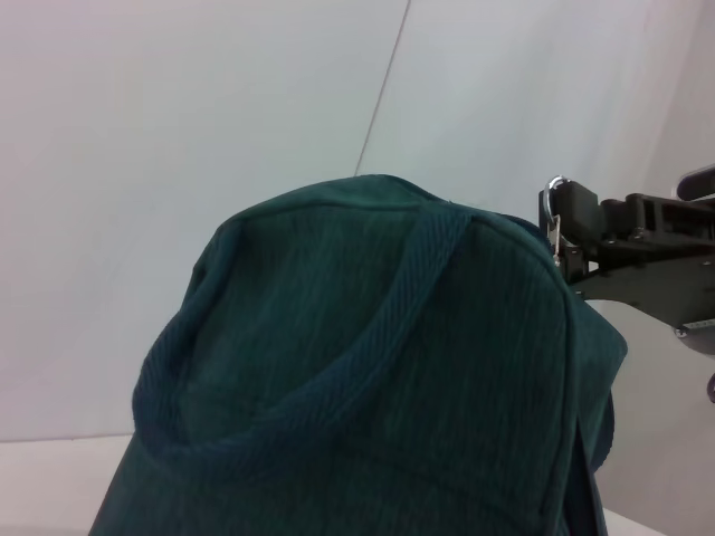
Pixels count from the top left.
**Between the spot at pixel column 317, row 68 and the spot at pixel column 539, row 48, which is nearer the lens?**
the spot at pixel column 317, row 68

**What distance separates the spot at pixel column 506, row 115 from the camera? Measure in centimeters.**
90 cm

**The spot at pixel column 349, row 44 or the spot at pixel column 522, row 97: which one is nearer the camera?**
the spot at pixel column 349, row 44

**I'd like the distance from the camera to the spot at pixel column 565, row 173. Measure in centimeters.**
115 cm

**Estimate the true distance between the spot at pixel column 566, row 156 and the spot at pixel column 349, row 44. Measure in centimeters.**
63 cm

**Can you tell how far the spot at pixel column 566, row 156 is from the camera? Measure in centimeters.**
113 cm

